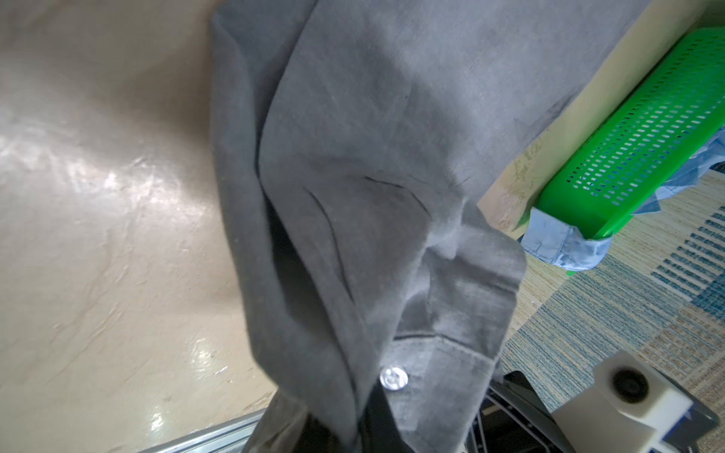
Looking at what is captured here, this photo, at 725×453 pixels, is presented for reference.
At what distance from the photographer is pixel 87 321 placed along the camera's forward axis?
0.11 metres

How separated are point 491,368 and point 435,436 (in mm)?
38

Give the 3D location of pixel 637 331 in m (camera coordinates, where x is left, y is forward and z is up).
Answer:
(-0.557, 0.487, -0.202)

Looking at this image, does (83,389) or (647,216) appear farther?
(647,216)

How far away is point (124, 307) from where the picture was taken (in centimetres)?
12.0

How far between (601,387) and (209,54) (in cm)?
29.3

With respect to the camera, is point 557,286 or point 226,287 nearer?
point 226,287

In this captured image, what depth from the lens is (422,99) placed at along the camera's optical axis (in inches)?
5.21

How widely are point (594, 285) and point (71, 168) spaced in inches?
30.65

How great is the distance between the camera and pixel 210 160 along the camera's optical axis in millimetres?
104

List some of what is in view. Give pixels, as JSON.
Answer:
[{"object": "green plastic mesh basket", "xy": [647, 137]}]

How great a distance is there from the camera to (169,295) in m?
0.13

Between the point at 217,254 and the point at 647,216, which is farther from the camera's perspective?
the point at 647,216

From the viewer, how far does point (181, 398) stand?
18.4 cm

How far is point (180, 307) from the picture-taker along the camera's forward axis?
5.44 inches

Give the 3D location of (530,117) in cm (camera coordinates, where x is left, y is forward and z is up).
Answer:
(-15.3, 21.1, 7.9)

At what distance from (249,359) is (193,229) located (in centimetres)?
13.7

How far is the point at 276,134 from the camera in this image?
10.3 centimetres
